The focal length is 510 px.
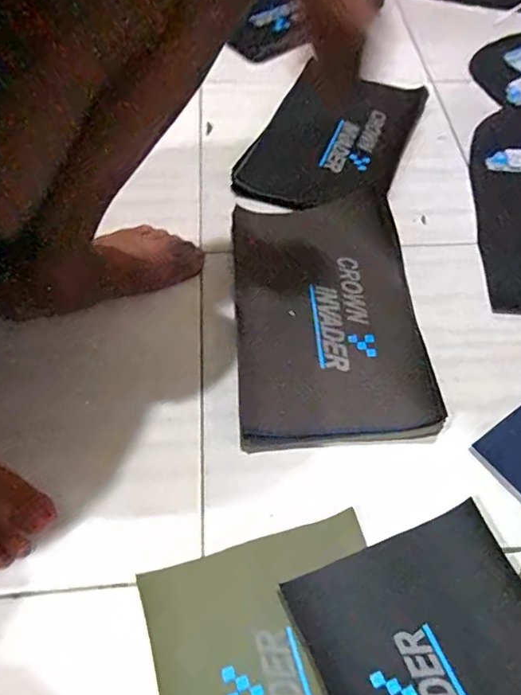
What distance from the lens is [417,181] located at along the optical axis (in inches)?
31.13

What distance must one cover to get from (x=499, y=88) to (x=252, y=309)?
0.728 metres

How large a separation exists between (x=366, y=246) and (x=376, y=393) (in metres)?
0.226

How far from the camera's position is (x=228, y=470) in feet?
1.653

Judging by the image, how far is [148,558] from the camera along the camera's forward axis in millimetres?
442

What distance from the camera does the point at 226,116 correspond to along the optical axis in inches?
37.62

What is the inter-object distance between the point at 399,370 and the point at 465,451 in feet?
0.357

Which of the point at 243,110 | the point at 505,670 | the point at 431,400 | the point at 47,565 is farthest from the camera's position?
the point at 243,110

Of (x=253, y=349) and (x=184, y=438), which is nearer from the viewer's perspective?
(x=184, y=438)

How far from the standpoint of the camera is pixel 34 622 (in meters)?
0.424

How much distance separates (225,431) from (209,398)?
0.046 metres

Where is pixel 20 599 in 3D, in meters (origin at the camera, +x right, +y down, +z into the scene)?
(-0.205, 0.215, 0.434)

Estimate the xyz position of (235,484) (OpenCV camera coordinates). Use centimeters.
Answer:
(-2.4, 13.5, 49.5)

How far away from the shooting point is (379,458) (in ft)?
1.651

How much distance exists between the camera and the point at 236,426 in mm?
537

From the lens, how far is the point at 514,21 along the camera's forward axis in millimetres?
1130

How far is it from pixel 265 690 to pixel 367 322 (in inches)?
15.12

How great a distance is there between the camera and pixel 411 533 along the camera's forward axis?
45.3cm

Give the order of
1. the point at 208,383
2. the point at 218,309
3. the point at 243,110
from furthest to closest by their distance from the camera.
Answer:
the point at 243,110
the point at 218,309
the point at 208,383

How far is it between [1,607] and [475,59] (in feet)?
3.864

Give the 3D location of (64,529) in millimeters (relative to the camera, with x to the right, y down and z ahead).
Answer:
(-177, 166, 465)

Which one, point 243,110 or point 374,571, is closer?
point 374,571

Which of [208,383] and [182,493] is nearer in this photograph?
[182,493]
